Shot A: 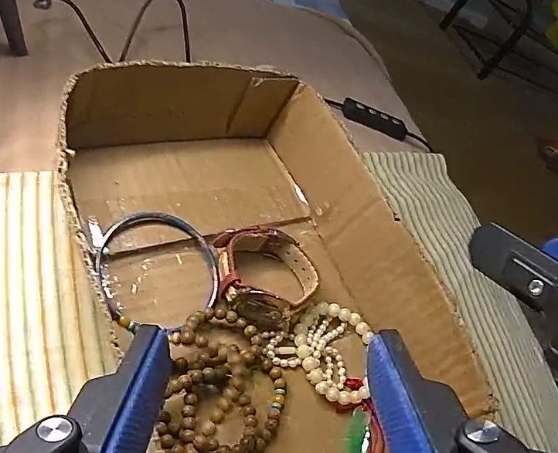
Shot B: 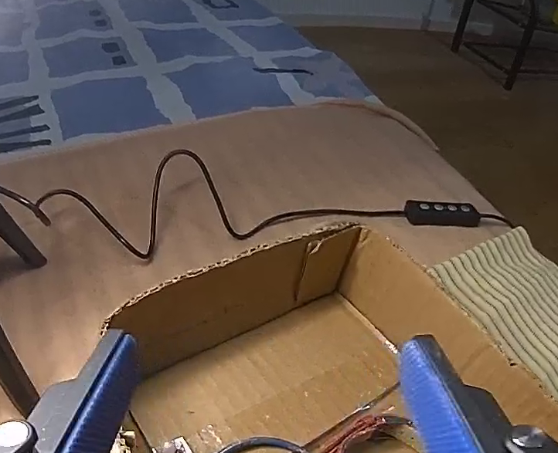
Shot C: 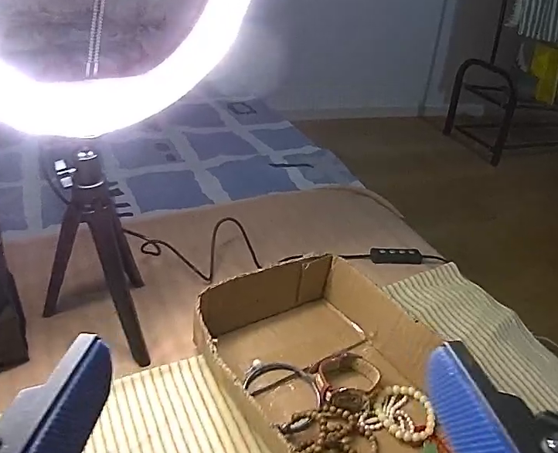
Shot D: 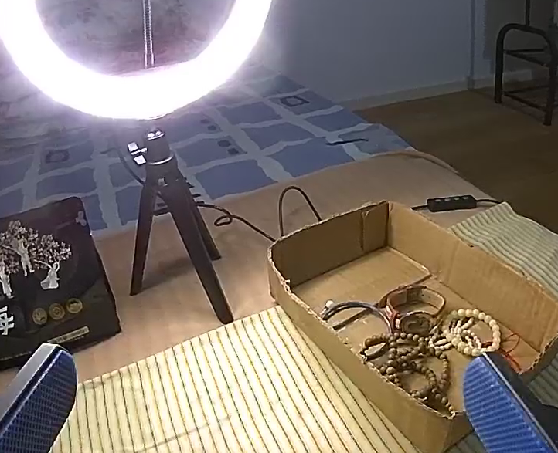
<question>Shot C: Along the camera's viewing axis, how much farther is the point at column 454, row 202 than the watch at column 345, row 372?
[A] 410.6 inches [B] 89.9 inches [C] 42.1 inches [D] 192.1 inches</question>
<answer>[C]</answer>
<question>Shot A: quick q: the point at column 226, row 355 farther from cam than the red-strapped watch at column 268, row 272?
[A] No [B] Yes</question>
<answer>[A]</answer>
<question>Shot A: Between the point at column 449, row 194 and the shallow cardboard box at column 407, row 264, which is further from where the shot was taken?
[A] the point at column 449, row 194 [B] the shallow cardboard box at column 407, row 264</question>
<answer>[A]</answer>
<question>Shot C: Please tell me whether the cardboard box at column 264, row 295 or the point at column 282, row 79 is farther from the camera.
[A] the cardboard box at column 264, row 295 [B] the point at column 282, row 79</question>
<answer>[B]</answer>
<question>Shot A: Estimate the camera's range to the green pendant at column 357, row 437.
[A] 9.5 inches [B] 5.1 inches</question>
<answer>[A]</answer>
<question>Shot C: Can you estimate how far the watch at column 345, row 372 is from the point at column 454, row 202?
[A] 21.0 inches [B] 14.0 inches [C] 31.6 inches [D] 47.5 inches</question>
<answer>[D]</answer>
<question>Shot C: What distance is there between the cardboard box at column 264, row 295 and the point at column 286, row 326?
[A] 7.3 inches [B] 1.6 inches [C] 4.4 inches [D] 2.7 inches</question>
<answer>[B]</answer>
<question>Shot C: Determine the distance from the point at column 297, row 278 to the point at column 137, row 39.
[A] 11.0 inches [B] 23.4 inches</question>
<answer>[A]</answer>
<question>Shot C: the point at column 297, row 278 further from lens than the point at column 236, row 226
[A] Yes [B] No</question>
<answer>[B]</answer>
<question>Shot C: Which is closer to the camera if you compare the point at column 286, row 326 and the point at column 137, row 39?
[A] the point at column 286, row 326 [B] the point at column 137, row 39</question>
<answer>[B]</answer>
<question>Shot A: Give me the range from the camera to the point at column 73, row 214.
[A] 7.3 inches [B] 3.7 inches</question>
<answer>[A]</answer>
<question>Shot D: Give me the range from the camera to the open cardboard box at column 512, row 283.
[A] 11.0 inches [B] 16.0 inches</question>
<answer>[B]</answer>
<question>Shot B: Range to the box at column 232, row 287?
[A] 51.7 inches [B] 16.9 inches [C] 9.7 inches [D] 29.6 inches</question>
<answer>[C]</answer>
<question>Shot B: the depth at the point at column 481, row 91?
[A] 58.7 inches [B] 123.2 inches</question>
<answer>[A]</answer>
